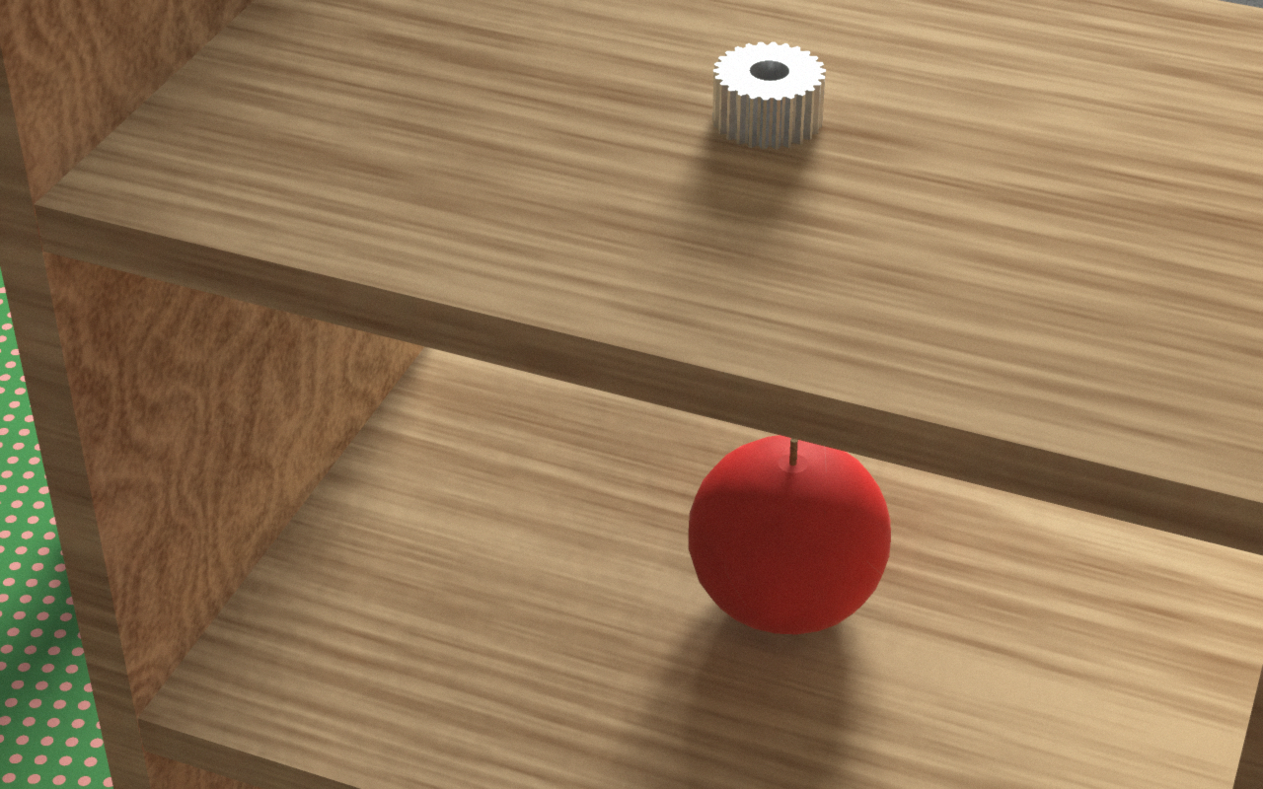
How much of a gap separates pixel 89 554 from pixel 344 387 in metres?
0.160

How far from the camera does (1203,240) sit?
610 mm

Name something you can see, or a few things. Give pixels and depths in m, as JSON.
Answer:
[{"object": "gear", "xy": [768, 96], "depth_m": 0.636}]

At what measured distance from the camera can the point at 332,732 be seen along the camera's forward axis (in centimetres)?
74.8

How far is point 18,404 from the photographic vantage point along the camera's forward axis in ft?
4.040

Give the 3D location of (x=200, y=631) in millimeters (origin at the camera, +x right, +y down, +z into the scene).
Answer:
(-148, 82, 782)

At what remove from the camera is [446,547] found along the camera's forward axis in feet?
2.681

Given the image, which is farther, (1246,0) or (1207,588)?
(1246,0)

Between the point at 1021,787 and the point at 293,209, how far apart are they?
0.982ft

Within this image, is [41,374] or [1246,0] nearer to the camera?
[41,374]

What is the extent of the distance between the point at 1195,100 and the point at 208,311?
1.031ft

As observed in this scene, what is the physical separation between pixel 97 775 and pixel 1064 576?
46.3 centimetres

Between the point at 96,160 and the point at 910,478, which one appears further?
the point at 910,478

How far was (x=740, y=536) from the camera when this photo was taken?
2.446ft

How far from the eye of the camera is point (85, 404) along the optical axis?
675 mm

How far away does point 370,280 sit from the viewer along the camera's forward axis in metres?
0.596

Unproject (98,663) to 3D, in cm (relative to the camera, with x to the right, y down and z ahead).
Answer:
(-17.4, 8.8, 74.2)

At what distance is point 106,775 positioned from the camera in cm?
102.4
